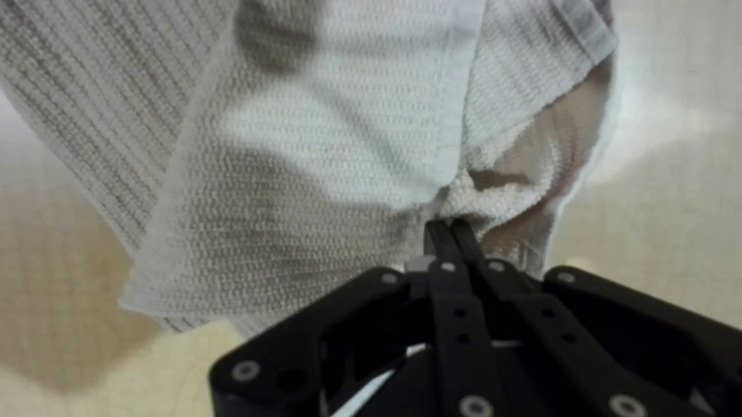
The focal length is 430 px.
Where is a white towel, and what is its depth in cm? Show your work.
Pixel: (313, 174)
Opposite edges: (69, 169), (587, 169)
Size in pixels = 587 − 69 = 518 px
Physical size ≈ 21.0 cm
Distance from the camera = focal length × physical size ÷ size in pixels = 430 × 21.0 ÷ 518 = 17.4 cm
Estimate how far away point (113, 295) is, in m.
0.200
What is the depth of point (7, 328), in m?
0.201
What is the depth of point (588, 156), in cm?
17.2
